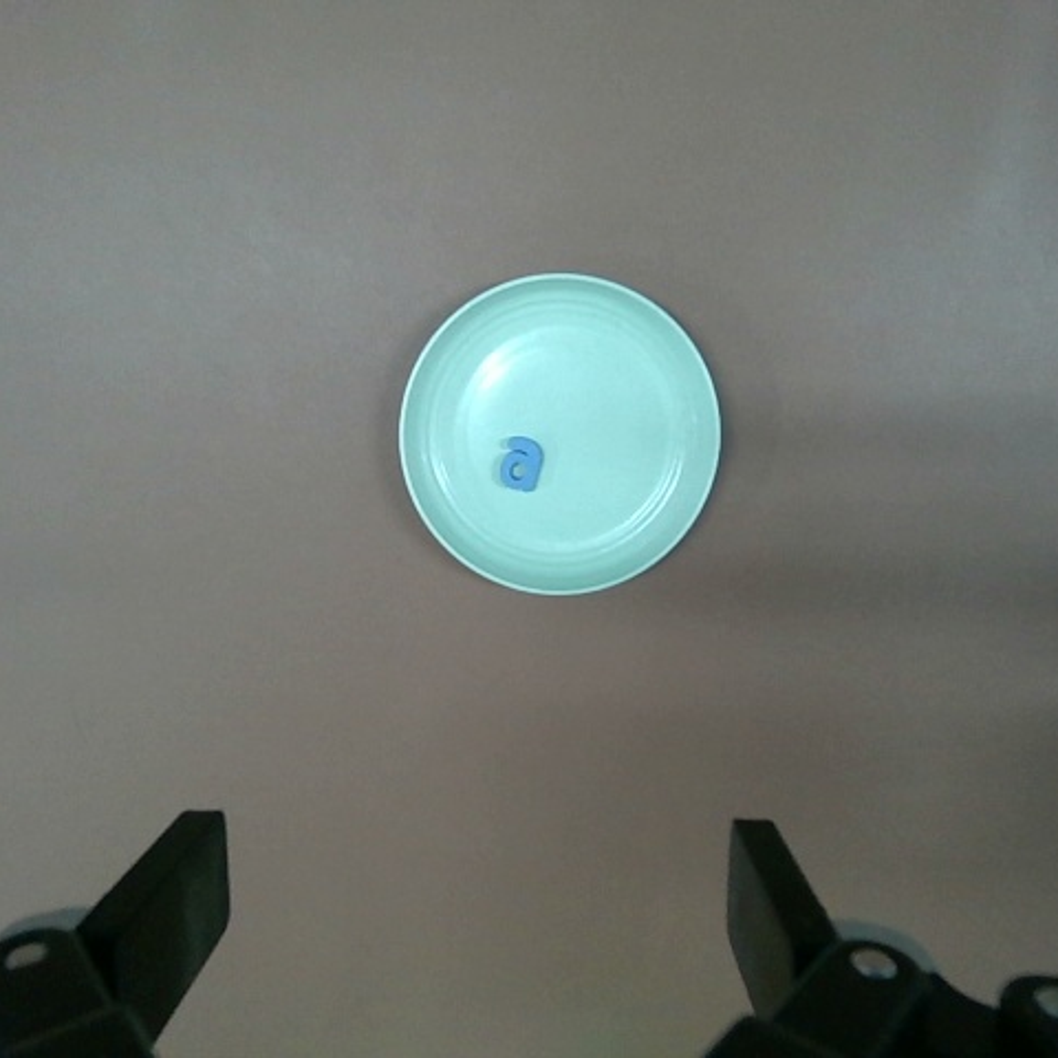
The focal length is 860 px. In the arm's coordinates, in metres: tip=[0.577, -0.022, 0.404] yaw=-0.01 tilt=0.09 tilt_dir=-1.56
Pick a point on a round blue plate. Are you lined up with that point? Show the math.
Round blue plate: at (558, 419)
Spot straight below the gripper: (516, 521)
Offset right in the picture ≈ 0.028 m
Offset up in the picture ≈ 0.065 m
Picture right, in the arm's axes = (cos(yaw), sin(yaw)) = (cos(-0.01), sin(-0.01)) = (1.000, -0.010)
Picture up, in the arm's axes = (-sin(yaw), cos(yaw)) = (0.010, 1.000)
Move = offset right * picture right + offset up * picture up = 0.028 * (1.000, -0.010) + 0.065 * (0.010, 1.000) = (0.029, 0.065) m
Target = tip + move = (0.577, -0.022) + (0.029, 0.065) = (0.606, 0.043) m
Distance to move = sqrt(0.029^2 + 0.065^2) = 0.071 m
Lined up (within 0.02 m)? 0.071 >= 0.02, so no
